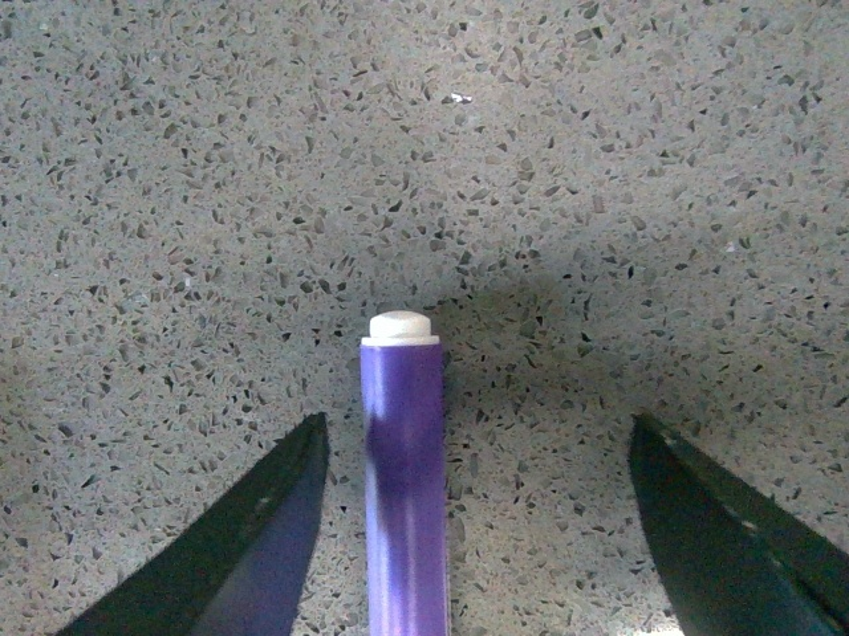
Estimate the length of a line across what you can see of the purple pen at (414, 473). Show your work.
Actual size ≈ 1.5 cm
Edge pixels: (367, 475), (445, 472)
Size in the image = √((445 − 367)² + (475 − 472)²) = 78 px
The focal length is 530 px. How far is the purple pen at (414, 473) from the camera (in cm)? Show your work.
Depth = focal length × actual size ÷ size in the image = 530 × 1.5 ÷ 78 = 10.2 cm
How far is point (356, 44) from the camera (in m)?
0.106
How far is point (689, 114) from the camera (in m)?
0.102
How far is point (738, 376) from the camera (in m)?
0.103
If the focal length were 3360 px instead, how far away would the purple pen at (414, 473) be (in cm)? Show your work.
Depth = focal length × actual size ÷ size in the image = 3360 × 1.5 ÷ 78 = 64.6 cm
